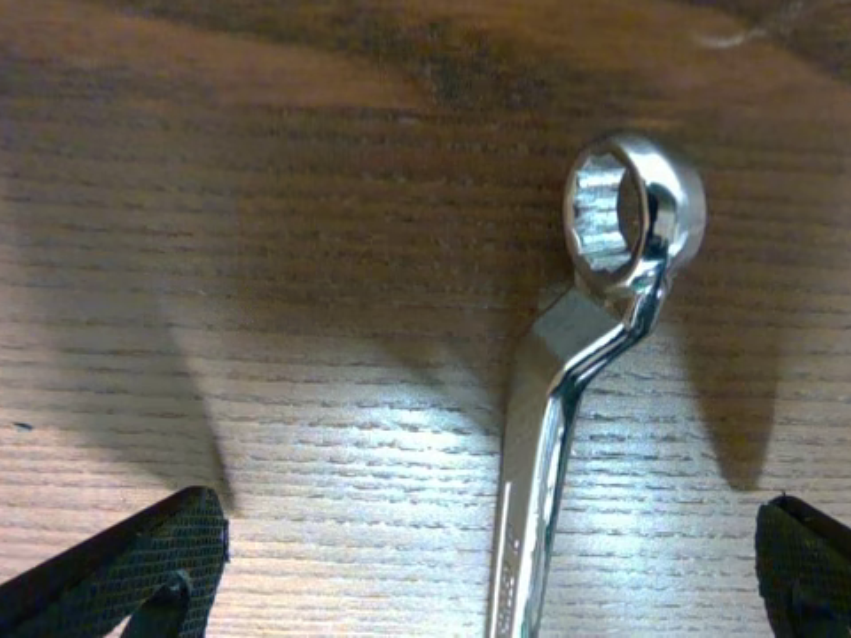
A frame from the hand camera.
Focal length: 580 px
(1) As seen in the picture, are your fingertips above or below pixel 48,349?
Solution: below
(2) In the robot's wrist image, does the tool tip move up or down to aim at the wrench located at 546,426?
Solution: up
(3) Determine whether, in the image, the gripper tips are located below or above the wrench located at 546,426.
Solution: below
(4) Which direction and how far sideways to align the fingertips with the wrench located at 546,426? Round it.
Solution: 1 cm to the right
